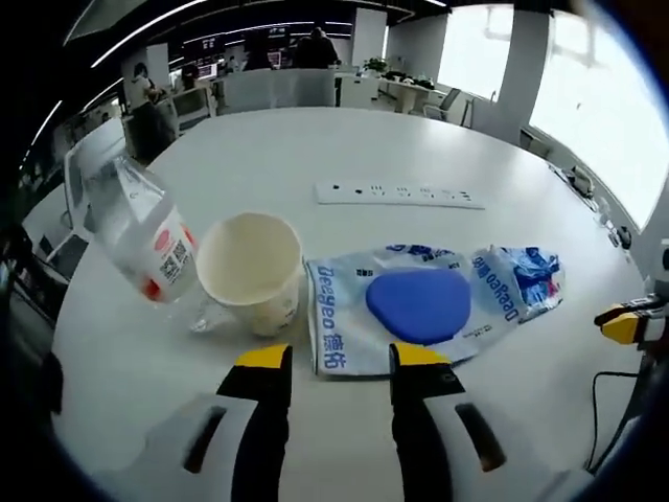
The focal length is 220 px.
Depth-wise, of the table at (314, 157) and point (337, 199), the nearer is point (337, 199).
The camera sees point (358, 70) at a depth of 247.1 cm.
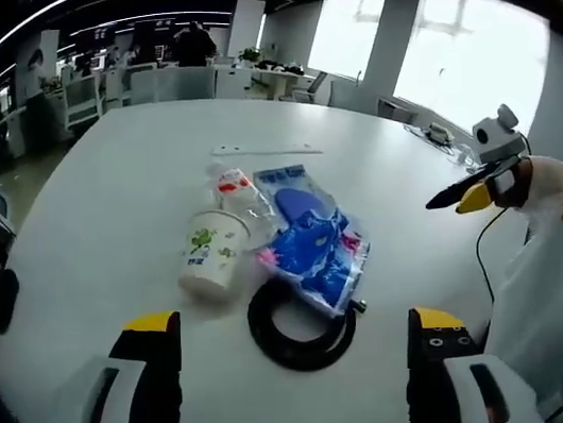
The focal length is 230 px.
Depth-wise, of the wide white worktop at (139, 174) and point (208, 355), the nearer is point (208, 355).
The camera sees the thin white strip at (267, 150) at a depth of 53.2 cm.
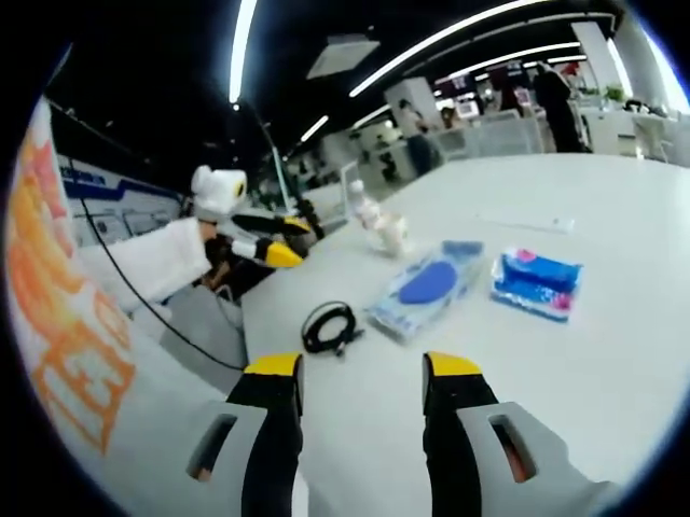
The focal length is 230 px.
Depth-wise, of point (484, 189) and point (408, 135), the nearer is point (484, 189).
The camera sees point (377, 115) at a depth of 416.7 cm.
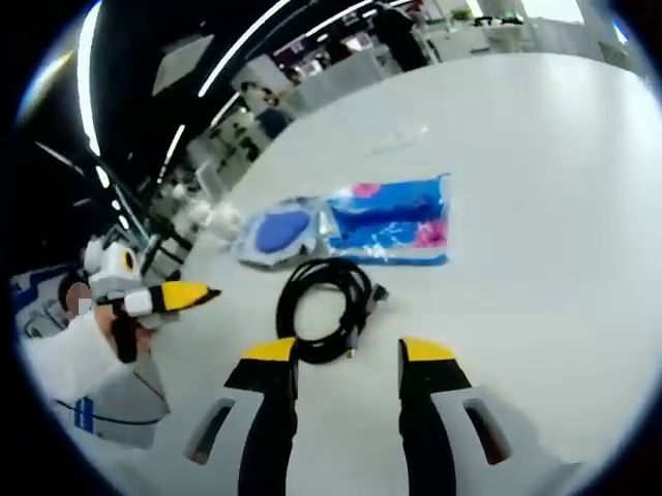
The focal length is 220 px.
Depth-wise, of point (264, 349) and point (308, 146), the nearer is point (264, 349).
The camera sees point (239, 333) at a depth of 24.9 cm.
